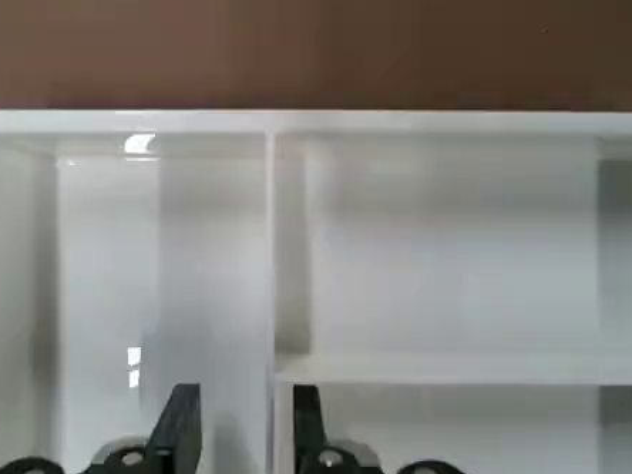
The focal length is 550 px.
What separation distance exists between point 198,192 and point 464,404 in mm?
111

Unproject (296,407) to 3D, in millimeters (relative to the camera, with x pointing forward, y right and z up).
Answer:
(135, -5, -42)

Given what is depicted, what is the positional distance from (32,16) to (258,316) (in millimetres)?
127

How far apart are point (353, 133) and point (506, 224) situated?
0.206 feet

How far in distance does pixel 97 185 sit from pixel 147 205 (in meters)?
0.018

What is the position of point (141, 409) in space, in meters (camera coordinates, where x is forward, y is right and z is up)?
(0.176, -0.057, -0.056)

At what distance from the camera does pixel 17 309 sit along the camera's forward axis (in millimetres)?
160

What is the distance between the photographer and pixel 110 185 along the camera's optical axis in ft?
0.581

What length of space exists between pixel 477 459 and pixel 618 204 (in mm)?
95

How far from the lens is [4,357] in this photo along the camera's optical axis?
6.09 inches

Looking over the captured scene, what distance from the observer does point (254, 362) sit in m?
0.179

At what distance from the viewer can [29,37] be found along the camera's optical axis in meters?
0.178

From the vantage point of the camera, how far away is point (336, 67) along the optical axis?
0.603 feet

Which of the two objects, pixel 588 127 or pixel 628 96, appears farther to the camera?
pixel 628 96

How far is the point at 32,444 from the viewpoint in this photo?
16.5 cm

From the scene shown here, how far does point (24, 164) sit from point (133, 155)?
3.3 cm

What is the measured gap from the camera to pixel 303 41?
18.3cm

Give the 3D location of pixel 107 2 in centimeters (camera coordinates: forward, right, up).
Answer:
(18.0, -7.0, 7.9)

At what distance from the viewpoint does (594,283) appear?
18.5 cm

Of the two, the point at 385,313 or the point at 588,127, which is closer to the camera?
the point at 588,127

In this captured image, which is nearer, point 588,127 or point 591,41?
point 588,127
